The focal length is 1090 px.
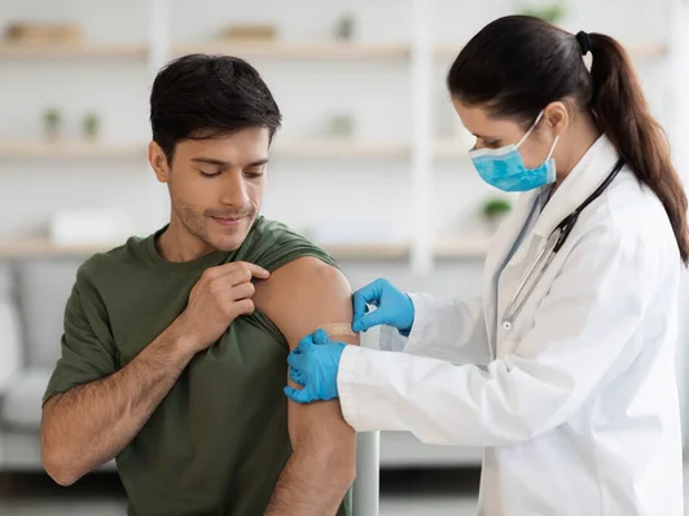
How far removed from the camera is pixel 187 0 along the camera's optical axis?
4.96 m

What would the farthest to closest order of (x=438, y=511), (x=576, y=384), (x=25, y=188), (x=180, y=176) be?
(x=25, y=188)
(x=438, y=511)
(x=180, y=176)
(x=576, y=384)

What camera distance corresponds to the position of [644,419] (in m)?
1.48

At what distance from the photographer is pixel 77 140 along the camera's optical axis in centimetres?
494

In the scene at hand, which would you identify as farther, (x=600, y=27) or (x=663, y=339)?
(x=600, y=27)

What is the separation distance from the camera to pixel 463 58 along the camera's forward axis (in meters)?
1.55

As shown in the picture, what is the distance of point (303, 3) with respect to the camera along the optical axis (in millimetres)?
4966

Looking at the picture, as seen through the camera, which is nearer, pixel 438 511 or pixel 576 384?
pixel 576 384

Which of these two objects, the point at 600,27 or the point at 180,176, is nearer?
the point at 180,176

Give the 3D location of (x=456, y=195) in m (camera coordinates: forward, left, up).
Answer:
(5.08, -0.52, 0.29)

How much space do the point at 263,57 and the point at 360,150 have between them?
0.62 meters

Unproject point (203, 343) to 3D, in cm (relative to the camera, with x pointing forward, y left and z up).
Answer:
(156, 20, -12)

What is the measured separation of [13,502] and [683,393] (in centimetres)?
285

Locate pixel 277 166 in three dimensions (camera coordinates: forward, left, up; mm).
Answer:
(4993, 306, 422)

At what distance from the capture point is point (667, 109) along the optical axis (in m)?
4.92

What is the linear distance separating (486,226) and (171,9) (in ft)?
5.76

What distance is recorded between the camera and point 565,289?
1452 mm

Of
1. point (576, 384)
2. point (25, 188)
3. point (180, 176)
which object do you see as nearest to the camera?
point (576, 384)

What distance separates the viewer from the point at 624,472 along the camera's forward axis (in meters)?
1.47

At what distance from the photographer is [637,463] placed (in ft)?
4.85

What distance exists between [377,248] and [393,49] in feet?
2.85

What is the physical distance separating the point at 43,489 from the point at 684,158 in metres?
3.14

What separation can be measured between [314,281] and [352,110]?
3.51 meters
